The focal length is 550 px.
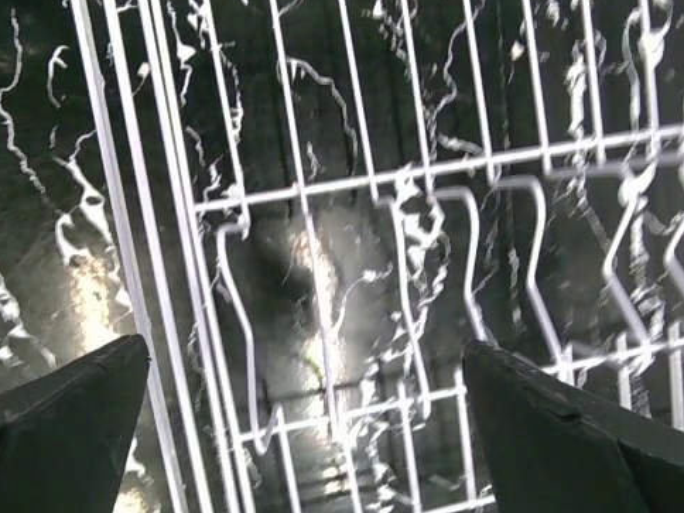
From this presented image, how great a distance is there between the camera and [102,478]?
0.114 m

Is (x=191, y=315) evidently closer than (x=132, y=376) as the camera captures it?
No

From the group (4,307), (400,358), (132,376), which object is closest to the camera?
(132,376)

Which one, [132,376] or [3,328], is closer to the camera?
[132,376]

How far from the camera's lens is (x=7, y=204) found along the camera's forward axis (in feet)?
0.808

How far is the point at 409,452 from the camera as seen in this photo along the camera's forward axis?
0.292 metres

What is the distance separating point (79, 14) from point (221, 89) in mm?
71

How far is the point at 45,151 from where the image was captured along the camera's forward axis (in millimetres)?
249

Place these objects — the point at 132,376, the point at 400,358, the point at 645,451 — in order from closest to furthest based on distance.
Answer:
the point at 645,451
the point at 132,376
the point at 400,358

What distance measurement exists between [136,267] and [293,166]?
0.091m

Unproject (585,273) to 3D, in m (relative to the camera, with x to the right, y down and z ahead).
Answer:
(0.134, 0.010, 0.310)

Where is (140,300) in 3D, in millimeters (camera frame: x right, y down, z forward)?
(-97, 21, 260)

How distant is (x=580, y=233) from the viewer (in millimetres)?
308

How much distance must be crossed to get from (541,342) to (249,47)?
0.218m

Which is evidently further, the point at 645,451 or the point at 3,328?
the point at 3,328

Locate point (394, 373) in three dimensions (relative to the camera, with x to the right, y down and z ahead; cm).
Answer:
(2.8, 6.2, 28.9)

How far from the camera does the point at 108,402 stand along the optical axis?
0.385 feet

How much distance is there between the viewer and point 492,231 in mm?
297

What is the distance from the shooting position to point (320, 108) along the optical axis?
275mm

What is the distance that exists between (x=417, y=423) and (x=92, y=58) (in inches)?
9.52

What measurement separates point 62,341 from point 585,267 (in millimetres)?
275

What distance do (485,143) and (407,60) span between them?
0.059m

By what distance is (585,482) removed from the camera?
0.284 feet
